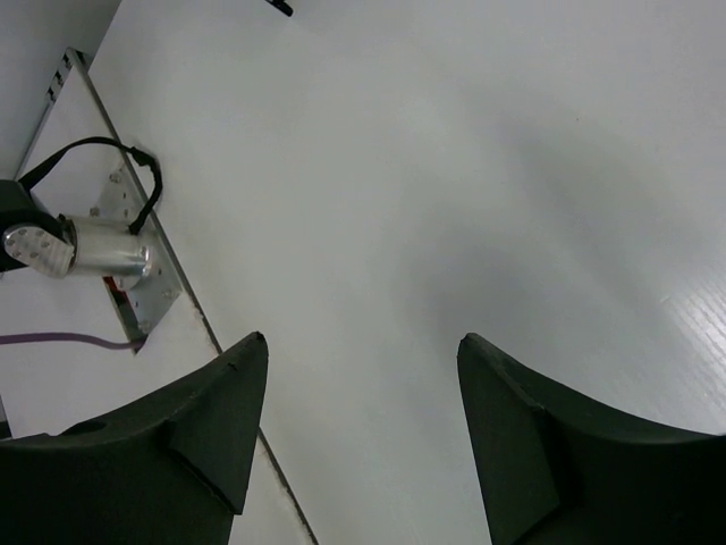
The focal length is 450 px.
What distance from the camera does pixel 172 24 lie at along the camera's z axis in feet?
1.651

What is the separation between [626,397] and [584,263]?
0.082 metres

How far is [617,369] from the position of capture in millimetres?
262

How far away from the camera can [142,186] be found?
0.532 metres

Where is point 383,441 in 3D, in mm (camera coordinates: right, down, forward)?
(10, 128, 349)

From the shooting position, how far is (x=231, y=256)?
0.446 metres

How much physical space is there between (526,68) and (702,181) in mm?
126

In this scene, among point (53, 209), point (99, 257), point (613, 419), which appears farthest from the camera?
point (53, 209)

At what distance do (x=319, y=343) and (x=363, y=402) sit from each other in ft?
0.208

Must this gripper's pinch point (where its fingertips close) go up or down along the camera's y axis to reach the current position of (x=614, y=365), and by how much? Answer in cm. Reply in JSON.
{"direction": "down", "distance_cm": 3.0}

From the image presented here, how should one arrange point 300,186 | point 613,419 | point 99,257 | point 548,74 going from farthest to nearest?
point 99,257, point 300,186, point 548,74, point 613,419

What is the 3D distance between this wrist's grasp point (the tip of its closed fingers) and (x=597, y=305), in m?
0.184

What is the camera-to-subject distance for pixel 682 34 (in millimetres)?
247

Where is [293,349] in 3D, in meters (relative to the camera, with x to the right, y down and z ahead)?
(-0.070, 0.064, 0.401)

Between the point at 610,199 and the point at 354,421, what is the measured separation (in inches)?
9.76

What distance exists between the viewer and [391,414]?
1.132 feet

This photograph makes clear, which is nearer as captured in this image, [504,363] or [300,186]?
[504,363]

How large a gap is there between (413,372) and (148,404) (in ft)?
0.864

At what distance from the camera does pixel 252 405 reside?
12.8 centimetres

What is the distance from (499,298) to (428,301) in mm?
53

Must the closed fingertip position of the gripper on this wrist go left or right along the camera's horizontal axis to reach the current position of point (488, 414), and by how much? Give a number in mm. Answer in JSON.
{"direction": "right", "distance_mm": 33}

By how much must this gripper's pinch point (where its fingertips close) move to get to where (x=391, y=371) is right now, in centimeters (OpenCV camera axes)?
(1.9, 5.1, 19.7)

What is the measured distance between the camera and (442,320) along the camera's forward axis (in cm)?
32.3

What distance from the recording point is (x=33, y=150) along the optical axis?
0.714 m

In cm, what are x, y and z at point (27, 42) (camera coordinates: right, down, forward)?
(-48.1, -33.0, 62.0)

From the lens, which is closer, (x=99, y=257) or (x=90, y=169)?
(x=99, y=257)

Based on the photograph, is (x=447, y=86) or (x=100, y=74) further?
(x=100, y=74)
